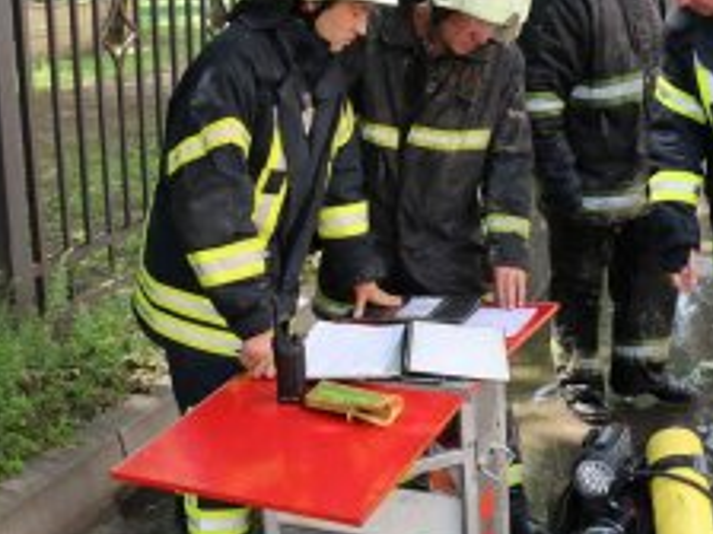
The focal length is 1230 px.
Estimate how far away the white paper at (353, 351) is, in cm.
304.5
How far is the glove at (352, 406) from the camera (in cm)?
275.0
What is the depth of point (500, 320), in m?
3.332
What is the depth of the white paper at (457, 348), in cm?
299.0
